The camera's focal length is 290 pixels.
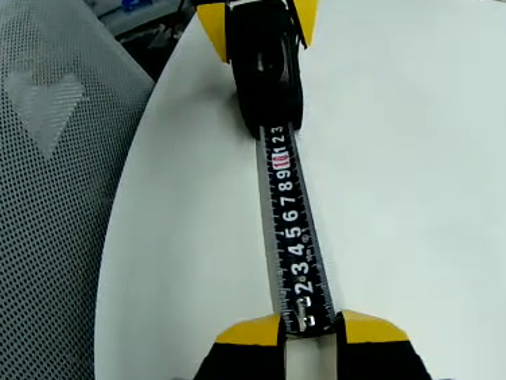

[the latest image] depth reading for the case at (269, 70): 16.7 centimetres
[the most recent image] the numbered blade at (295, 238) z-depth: 13.9 centimetres
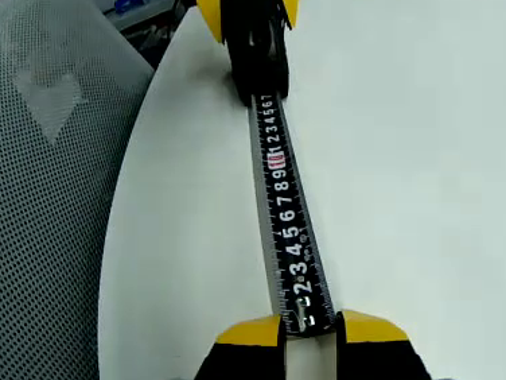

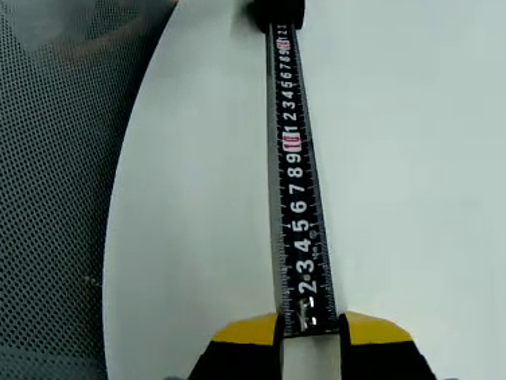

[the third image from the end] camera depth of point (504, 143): 15.4 centimetres
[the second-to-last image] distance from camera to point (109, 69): 27.1 centimetres
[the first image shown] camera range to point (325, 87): 23.0 centimetres
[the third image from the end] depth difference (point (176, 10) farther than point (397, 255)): 72.1 centimetres
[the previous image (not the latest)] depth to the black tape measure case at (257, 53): 19.5 centimetres
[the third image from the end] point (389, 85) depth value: 21.8 centimetres
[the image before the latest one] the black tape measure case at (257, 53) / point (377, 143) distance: 11.0 centimetres
